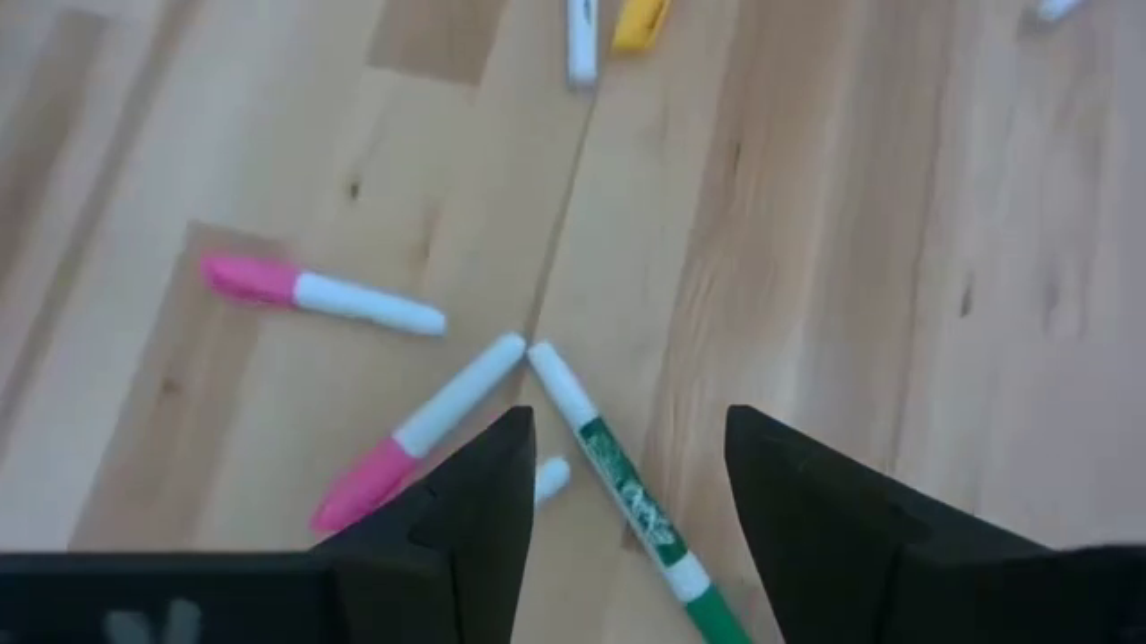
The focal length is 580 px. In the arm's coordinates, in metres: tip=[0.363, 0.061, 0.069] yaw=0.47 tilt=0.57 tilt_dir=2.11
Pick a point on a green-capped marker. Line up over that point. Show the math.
Green-capped marker: at (627, 492)
Going straight down, the gripper lands at: (618, 432)
Error right in the image ≈ 0.002 m
Error up in the image ≈ -0.018 m
Image right, in the arm's axes = (cos(yaw), sin(yaw)) = (cos(0.47), sin(0.47)) = (0.892, 0.453)
Image up, in the arm's axes = (-sin(yaw), cos(yaw)) = (-0.453, 0.892)
Move = error right × image right + error up × image up = 0.002 × (0.892, 0.453) + (-0.018) × (-0.453, 0.892) = (0.010, -0.015) m
Target = tip + move = (0.363, 0.061) + (0.010, -0.015) = (0.373, 0.046) m
Distance to move = √(0.010² + (-0.015)²) = 0.018 m
Already lined up (within 0.02 m)? 0.018 < 0.02, so yes
